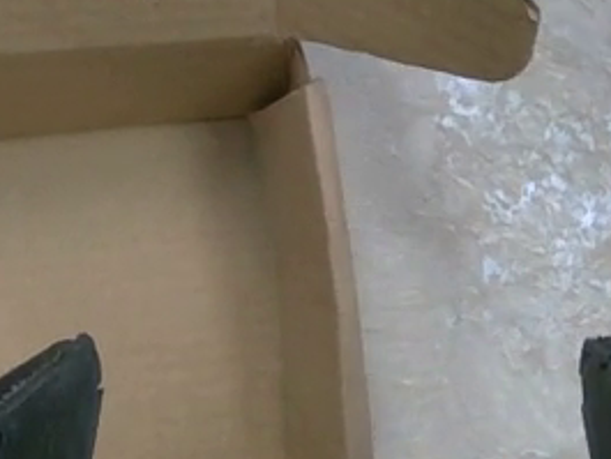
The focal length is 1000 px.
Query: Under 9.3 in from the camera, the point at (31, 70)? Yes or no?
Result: yes
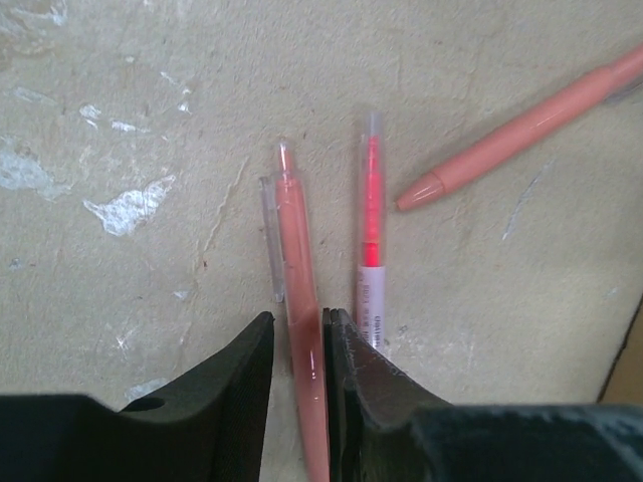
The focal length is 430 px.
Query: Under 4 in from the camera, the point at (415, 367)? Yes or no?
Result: no
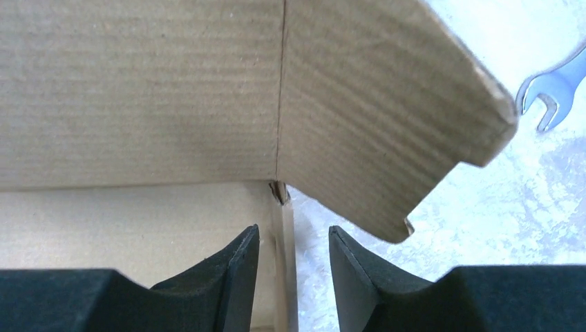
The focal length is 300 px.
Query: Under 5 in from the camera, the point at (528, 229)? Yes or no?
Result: no
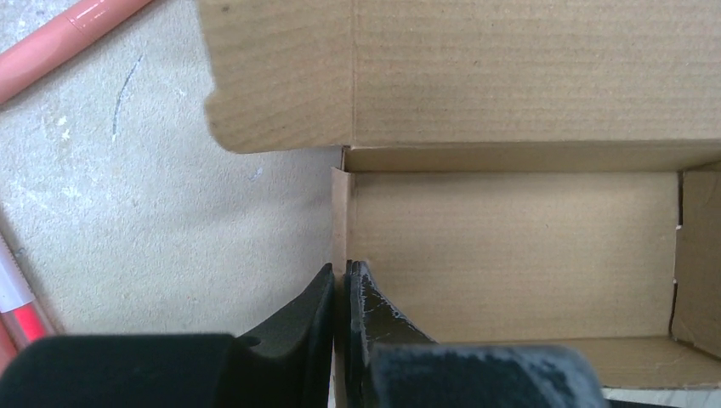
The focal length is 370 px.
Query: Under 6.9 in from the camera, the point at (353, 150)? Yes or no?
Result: yes
